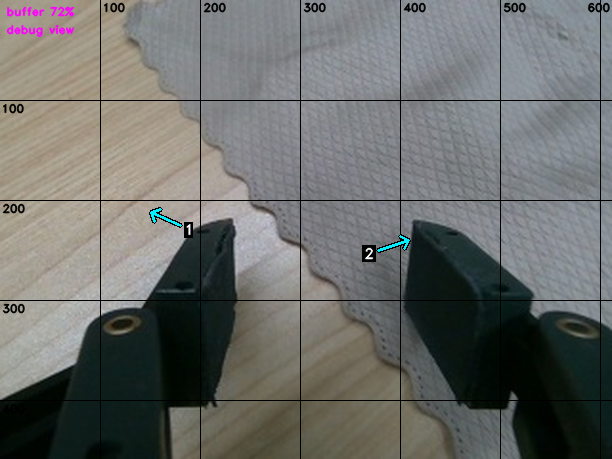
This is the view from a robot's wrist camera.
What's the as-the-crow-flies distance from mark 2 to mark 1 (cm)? 7.4 cm
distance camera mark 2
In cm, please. 11.8 cm
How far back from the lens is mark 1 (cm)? 11.9 cm
